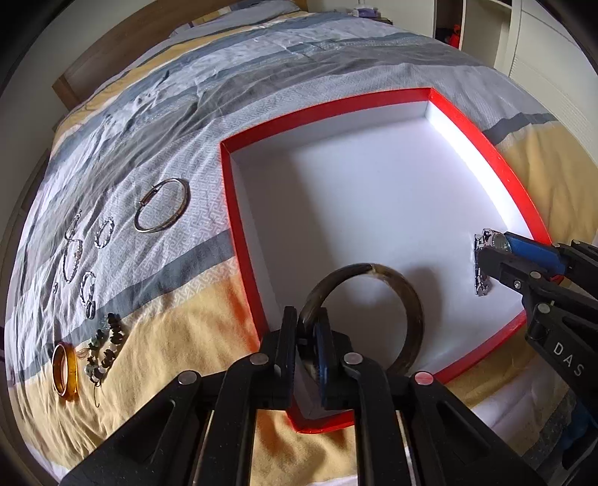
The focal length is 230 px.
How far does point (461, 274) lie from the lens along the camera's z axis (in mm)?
134

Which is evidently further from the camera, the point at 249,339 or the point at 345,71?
the point at 345,71

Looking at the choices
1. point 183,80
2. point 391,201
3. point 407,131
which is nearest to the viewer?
point 391,201

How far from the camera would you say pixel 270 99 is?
245 mm

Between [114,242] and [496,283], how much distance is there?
356mm

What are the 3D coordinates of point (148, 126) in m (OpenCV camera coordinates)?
(-0.285, -0.234, 0.301)

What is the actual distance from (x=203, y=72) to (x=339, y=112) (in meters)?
0.484

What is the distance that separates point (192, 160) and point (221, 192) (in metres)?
0.082

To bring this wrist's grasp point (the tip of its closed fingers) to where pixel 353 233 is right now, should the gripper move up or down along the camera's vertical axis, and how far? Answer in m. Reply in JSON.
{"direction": "up", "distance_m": 0.049}

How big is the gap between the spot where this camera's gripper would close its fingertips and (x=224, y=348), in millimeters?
56

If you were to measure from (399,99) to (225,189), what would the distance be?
0.573ft

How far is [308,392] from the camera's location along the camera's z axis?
11.5 cm

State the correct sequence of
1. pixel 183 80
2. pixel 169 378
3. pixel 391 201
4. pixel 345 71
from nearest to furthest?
pixel 169 378
pixel 391 201
pixel 345 71
pixel 183 80

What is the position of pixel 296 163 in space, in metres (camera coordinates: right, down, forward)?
(-0.007, -0.078, 0.187)

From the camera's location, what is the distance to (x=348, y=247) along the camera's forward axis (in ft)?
0.500

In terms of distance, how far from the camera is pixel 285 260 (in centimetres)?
15.5

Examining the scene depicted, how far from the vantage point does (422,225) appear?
0.151 metres

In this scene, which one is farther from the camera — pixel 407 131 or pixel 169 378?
pixel 407 131

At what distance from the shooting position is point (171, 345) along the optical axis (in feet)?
0.444

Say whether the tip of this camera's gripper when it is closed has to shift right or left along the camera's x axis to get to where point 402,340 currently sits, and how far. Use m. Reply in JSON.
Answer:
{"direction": "right", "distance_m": 0.060}

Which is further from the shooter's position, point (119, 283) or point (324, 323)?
point (119, 283)

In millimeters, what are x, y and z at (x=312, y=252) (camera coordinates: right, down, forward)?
(5, -1, 154)

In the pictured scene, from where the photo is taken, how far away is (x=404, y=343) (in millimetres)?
124

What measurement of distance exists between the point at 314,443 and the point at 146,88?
97.3cm

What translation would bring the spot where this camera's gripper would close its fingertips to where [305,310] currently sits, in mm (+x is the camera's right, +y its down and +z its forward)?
(1, -7, -20)

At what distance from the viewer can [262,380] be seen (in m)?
0.071

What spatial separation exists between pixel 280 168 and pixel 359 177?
67 millimetres
